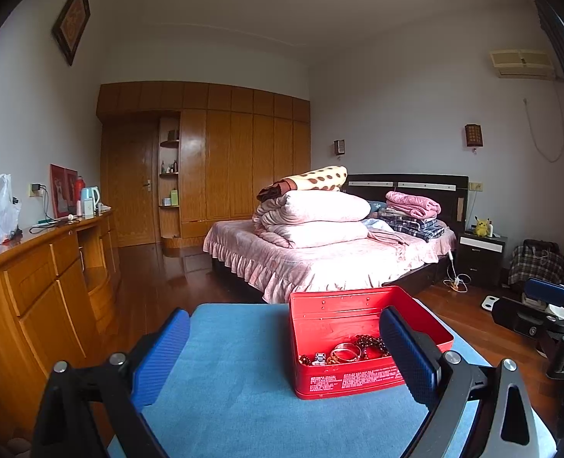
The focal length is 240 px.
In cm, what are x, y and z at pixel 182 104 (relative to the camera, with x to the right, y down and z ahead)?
(-147.8, -188.2, 295.3)

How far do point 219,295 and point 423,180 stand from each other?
2494 mm

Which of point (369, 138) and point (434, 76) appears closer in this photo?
point (434, 76)

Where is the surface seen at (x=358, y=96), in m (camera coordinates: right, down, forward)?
(1.160, -2.046, 3.077)

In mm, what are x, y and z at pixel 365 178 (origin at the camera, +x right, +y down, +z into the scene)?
(1174, -727, 3154)

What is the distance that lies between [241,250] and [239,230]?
0.227 meters

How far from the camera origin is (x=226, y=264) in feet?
6.242

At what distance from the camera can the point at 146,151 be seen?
3212mm

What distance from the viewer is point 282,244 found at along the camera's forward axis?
131.5 centimetres

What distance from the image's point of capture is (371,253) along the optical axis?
1271 mm

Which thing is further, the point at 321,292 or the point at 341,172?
the point at 341,172

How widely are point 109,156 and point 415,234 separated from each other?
4209 millimetres

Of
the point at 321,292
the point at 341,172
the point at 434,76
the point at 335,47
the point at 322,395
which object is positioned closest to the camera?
the point at 322,395

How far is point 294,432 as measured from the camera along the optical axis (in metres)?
0.205

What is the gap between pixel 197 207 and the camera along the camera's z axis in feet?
10.902

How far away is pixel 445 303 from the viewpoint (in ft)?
4.720

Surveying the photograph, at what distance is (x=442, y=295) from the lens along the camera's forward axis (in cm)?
157.2

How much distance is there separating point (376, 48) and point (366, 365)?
3.956 m

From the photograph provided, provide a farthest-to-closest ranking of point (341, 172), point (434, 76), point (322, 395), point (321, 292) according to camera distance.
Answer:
1. point (434, 76)
2. point (341, 172)
3. point (321, 292)
4. point (322, 395)

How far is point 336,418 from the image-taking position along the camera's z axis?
222 millimetres

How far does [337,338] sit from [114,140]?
13.477 ft

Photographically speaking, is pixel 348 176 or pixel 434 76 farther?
pixel 348 176

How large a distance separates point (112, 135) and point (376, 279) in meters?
4.071
